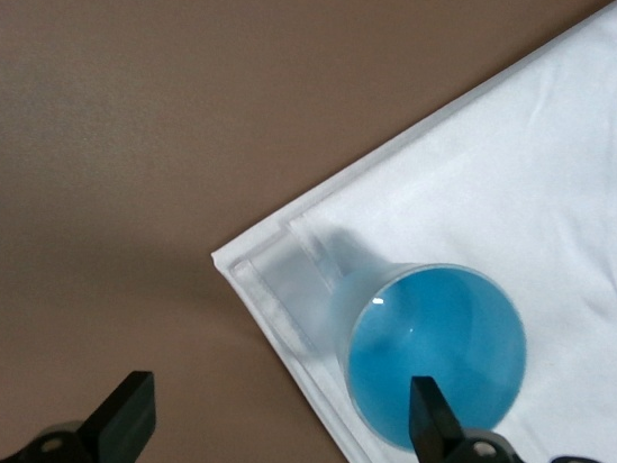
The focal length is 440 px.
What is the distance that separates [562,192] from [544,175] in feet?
0.049

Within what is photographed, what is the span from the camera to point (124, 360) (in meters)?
0.234

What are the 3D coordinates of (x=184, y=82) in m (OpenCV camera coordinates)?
(-0.067, -0.080, 0.233)

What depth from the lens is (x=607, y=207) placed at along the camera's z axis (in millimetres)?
255

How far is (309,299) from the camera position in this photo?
0.793 feet

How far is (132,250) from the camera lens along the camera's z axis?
23.2 centimetres

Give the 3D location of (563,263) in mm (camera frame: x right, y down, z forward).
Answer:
(148, 19, 251)

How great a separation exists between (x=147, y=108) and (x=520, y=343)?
8.44 inches

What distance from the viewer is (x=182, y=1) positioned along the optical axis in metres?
0.231

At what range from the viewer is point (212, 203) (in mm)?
236

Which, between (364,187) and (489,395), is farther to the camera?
(364,187)

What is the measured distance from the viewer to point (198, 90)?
23.4 cm

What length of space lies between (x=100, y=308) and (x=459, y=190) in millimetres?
207

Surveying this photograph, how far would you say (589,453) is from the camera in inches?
10.25

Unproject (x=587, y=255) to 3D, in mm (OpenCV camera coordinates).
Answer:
(163, 14, 252)

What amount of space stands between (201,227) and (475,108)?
6.61 inches

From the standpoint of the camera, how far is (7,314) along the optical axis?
22.9 centimetres

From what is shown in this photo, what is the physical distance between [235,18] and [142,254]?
13.7 cm

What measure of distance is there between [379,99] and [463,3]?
0.074 m

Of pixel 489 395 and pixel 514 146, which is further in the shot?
pixel 514 146
